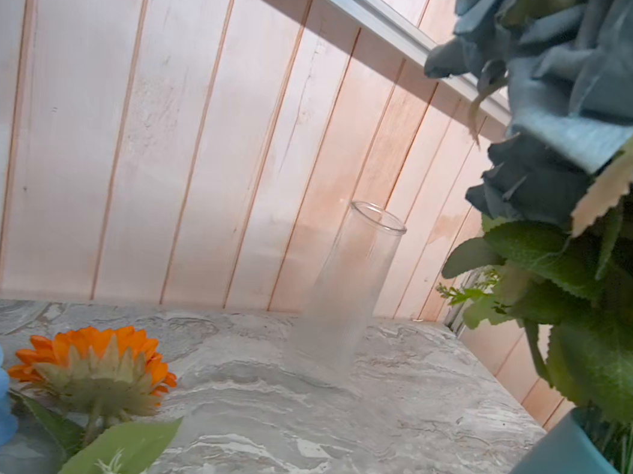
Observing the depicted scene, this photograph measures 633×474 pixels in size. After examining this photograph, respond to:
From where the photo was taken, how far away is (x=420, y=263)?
2.394 feet

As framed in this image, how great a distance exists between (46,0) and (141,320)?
0.903 feet

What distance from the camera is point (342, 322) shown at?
464 mm

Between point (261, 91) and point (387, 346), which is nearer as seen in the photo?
point (261, 91)

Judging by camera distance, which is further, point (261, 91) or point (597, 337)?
point (261, 91)

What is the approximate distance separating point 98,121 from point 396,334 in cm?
46.7

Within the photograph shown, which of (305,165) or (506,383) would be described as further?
(506,383)

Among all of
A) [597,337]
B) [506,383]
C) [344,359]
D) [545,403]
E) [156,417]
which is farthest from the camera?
[506,383]

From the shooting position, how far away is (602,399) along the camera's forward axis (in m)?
0.134

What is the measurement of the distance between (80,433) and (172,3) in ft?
1.181

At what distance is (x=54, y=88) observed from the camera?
438 millimetres

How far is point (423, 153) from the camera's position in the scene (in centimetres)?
63.2

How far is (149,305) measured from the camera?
1.812 feet

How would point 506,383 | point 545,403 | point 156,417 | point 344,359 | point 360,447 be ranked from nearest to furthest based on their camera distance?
point 156,417 → point 360,447 → point 344,359 → point 545,403 → point 506,383

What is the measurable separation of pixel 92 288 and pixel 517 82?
514mm

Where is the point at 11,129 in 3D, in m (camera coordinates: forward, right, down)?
(0.438, -0.259, -0.083)

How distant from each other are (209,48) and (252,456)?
38.0 centimetres

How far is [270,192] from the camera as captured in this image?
21.97 inches

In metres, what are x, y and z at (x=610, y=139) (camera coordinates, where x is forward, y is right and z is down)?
(0.097, 0.078, -0.025)

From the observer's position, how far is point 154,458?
315 millimetres

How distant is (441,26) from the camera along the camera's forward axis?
1.821 feet

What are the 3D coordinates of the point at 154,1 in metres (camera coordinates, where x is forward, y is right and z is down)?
(0.440, -0.139, -0.196)

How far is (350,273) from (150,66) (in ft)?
0.881
